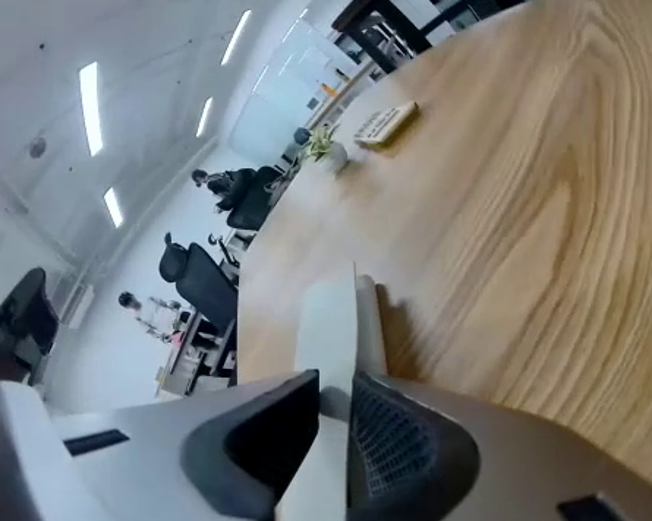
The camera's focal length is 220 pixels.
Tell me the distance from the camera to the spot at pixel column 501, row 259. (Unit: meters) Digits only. 0.10
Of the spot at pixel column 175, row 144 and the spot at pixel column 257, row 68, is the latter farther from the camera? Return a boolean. False
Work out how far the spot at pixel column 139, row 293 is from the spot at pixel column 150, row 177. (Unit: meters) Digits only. 2.82
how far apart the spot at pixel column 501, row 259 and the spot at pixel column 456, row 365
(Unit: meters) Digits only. 0.06
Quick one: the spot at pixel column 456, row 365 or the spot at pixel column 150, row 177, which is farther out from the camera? spot at pixel column 150, row 177
